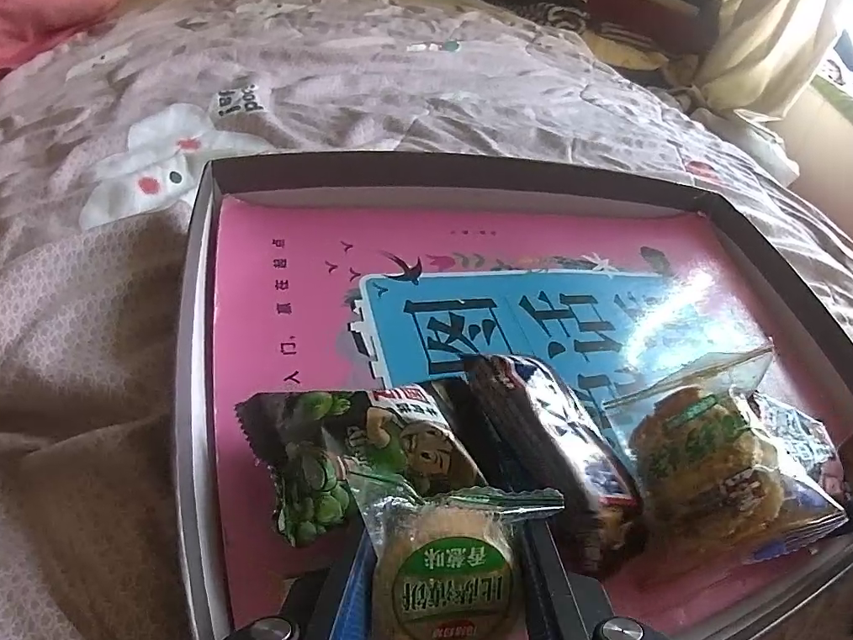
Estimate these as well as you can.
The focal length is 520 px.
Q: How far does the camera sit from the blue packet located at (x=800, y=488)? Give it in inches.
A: I'd say 5.2 in.
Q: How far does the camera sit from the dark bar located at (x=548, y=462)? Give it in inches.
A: I'd say 5.1 in.
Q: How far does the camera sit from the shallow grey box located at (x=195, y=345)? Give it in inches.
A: I'd say 5.6 in.
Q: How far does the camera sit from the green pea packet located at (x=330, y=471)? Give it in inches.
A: I'd say 4.7 in.
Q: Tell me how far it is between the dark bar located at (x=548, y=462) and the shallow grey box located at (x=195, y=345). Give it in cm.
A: Around 10.7 cm, point to point.
